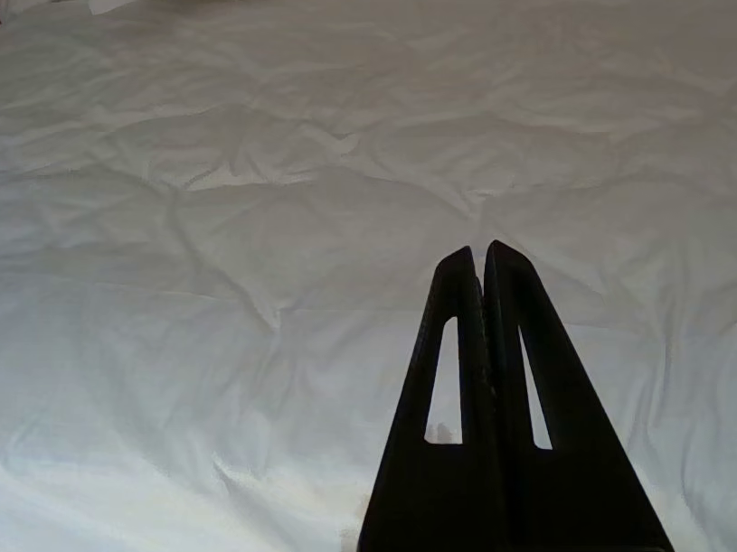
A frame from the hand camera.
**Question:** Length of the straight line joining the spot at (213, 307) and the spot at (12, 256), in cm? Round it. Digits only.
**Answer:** 21

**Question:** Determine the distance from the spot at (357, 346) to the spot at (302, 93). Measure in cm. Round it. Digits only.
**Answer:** 44

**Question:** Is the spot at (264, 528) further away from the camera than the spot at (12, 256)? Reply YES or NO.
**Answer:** NO.

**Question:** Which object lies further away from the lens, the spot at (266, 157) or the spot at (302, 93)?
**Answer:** spot at (302, 93)

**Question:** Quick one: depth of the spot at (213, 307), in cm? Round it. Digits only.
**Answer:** 49

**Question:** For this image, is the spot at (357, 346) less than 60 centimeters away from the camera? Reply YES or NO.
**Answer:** YES.

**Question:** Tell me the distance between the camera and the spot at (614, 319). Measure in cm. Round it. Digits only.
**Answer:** 43

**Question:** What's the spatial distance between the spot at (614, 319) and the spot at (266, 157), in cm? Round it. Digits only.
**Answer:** 41

